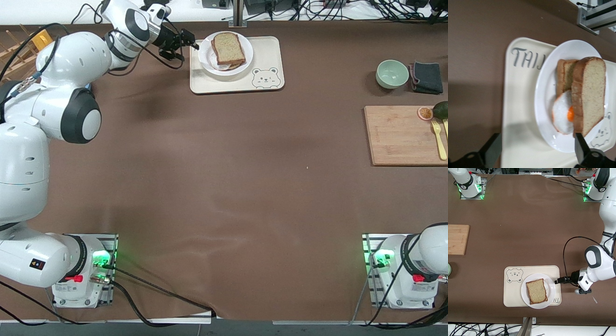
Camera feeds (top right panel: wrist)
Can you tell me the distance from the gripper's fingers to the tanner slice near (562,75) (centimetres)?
12.0

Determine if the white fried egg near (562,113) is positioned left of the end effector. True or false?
false

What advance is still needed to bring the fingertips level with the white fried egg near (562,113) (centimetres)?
8.6

